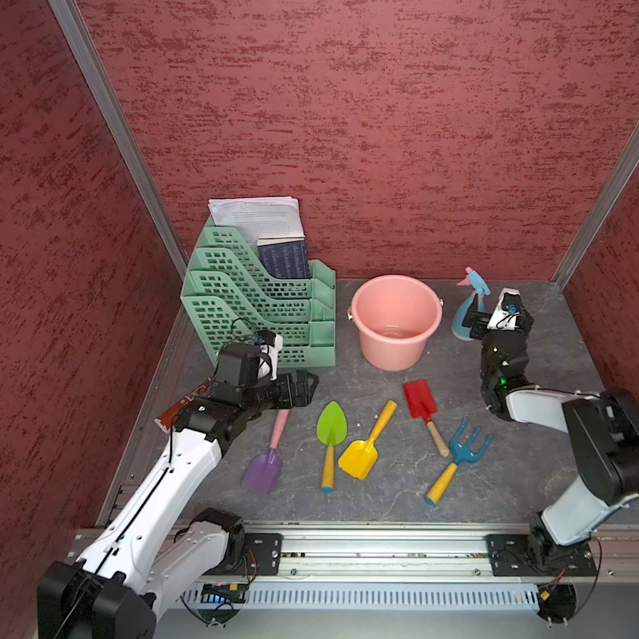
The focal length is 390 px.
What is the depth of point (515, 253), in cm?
119.1
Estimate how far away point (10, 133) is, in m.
0.62
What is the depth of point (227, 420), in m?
0.55
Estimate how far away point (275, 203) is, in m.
1.00
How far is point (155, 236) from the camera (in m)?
1.08
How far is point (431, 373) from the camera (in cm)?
102.5
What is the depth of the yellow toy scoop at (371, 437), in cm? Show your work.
Endpoints: (349, 474), (393, 400)
Physical size ≈ 19.6 cm
Size in pixels = √((393 − 349)² + (474 − 400)²) = 86 px
Depth = focal length × physical size ÷ size in pixels = 390 × 19.6 ÷ 86 = 88.9 cm
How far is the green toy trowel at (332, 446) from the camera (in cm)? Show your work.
Endpoints: (332, 400), (332, 492)
Physical size ≈ 21.2 cm
Size in pixels = 492 − 400 = 92 px
Depth = focal length × physical size ÷ size in pixels = 390 × 21.2 ÷ 92 = 89.9 cm
